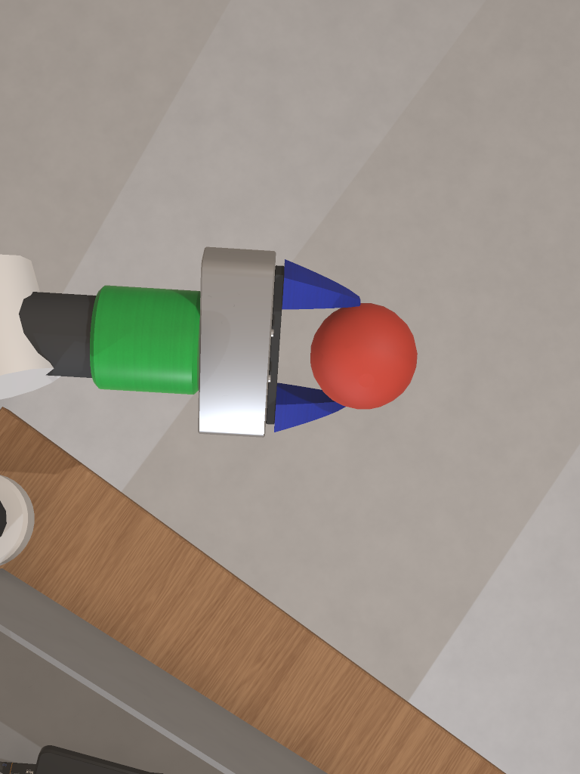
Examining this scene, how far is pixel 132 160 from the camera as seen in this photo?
5.853 ft

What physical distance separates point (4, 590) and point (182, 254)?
3.205ft

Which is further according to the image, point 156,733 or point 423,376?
point 423,376

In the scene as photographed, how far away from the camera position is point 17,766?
0.877 meters

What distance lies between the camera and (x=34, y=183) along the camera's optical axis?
1773 millimetres

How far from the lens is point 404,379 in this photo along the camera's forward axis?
24.63 inches

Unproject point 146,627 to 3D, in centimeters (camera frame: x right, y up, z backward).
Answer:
(-14.4, -24.2, -97.2)

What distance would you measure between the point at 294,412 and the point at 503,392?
1.144 metres

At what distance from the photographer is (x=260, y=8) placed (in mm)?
1836

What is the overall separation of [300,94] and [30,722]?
4.132 feet

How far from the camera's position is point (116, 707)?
3.140 ft

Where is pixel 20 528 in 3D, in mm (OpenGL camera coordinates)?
(-265, -139, -949)

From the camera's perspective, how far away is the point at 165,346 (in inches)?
24.06

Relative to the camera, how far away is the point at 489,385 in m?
1.737

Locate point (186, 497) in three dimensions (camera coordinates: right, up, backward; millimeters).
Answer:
(-182, -194, -1693)

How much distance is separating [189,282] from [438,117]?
1.842 feet

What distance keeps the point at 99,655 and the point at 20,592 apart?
11.5 centimetres

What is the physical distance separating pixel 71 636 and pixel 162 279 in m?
0.980

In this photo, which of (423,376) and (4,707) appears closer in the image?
(4,707)

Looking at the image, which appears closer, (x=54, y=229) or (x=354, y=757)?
(x=354, y=757)

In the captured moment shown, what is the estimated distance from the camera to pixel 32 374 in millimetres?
626
